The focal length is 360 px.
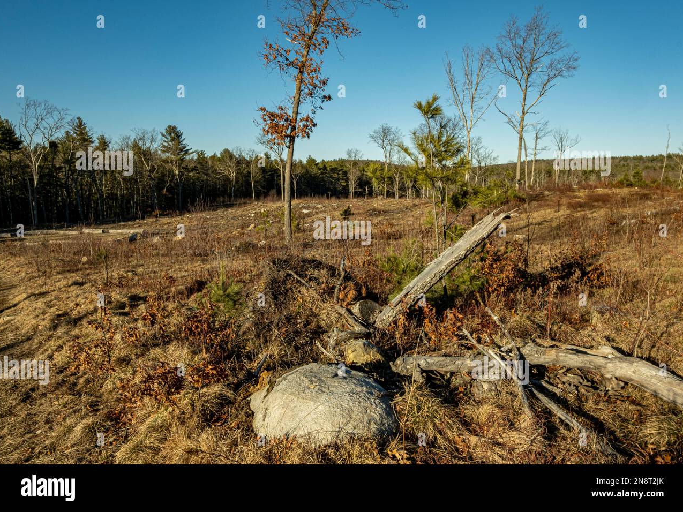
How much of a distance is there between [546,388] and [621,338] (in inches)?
66.6

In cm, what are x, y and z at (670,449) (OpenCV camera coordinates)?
(316, 185, 345)

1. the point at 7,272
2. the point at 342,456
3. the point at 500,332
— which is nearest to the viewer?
the point at 342,456

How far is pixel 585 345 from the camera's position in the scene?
5.27 m

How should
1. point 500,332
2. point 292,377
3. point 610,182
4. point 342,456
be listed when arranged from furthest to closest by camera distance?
point 610,182 > point 500,332 > point 292,377 > point 342,456

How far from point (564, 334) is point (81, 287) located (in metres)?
11.4

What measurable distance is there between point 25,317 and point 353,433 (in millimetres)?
8847

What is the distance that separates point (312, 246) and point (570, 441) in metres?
9.44

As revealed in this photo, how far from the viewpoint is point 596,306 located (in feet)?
20.0

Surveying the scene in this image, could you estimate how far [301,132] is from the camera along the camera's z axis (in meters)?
11.8

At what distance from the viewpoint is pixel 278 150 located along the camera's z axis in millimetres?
27821

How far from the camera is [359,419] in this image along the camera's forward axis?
3.72 m

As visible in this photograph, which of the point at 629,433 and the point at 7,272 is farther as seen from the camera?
the point at 7,272

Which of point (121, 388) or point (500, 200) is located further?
point (500, 200)

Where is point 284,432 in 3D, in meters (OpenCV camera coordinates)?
(-0.59, 1.82, 3.72)

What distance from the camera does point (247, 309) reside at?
6683mm

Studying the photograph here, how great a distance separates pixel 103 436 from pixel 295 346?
2712 millimetres

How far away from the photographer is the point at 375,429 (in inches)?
144

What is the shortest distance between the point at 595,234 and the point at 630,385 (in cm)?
720

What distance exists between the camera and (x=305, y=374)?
442 centimetres

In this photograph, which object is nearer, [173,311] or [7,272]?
[173,311]

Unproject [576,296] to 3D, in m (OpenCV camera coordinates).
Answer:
(4.33, 0.75, 6.64)
